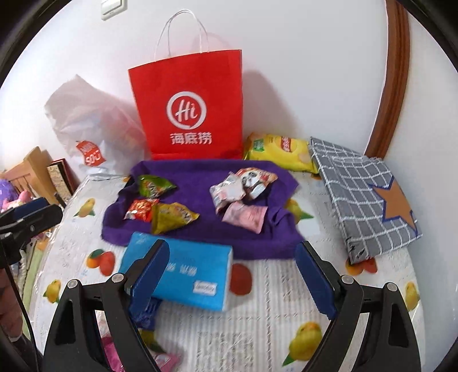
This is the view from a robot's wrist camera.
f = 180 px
Is the breadth of the green packet smaller than 8.2 centimetres? (yes/no)
yes
